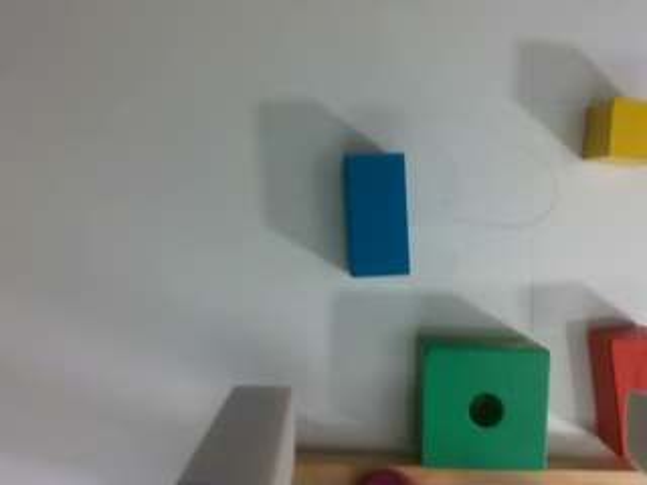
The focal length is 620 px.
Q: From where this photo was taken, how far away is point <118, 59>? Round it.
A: In camera coordinates, point <118, 59> has a depth of 32 cm.
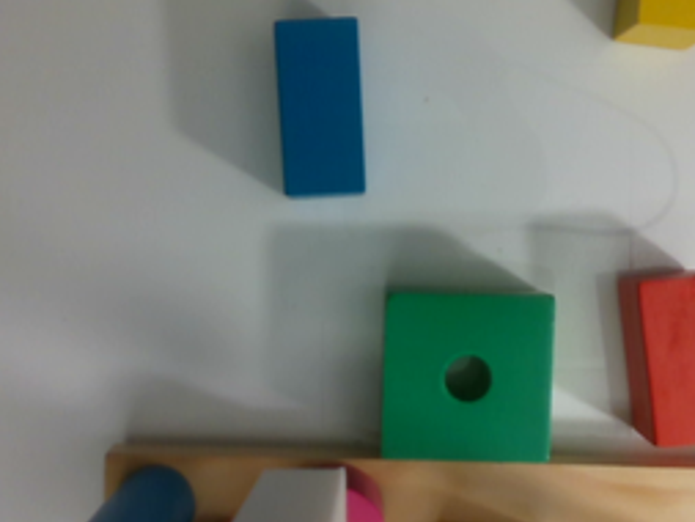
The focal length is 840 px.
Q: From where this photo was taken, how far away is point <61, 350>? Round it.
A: In camera coordinates, point <61, 350> has a depth of 33 cm.
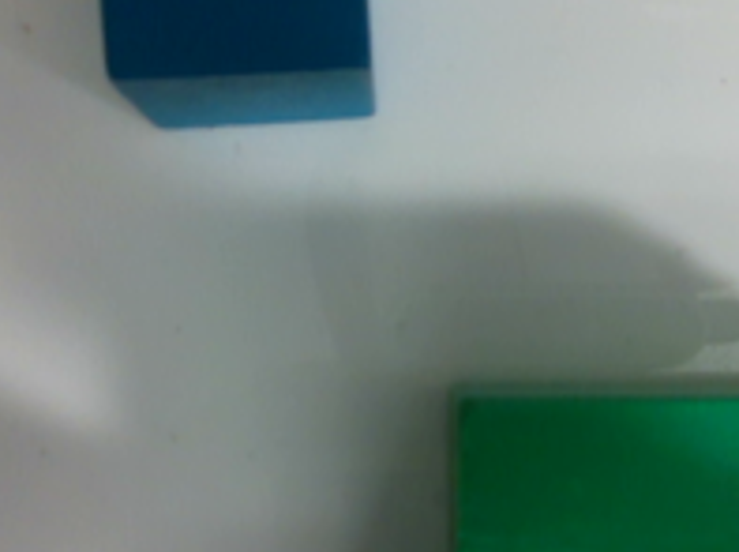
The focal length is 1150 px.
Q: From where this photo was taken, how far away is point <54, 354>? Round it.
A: In camera coordinates, point <54, 354> has a depth of 15 cm.
